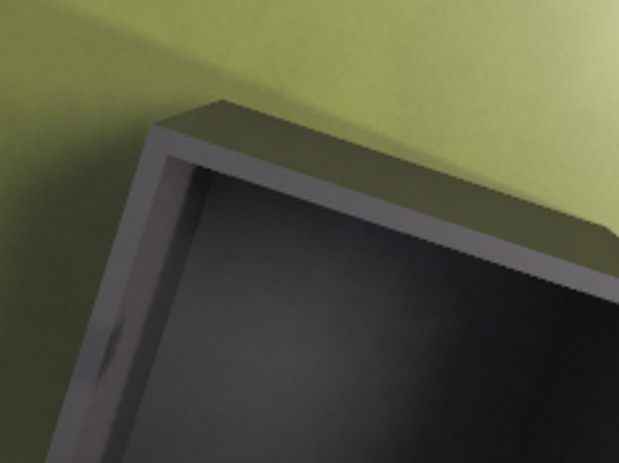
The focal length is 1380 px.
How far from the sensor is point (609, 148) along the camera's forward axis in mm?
277

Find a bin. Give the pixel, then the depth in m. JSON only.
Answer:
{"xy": [341, 422], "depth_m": 0.284}

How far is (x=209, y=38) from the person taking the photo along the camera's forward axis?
0.911 feet

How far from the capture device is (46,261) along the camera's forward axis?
0.29m

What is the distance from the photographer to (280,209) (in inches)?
10.97

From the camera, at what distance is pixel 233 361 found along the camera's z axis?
283 mm
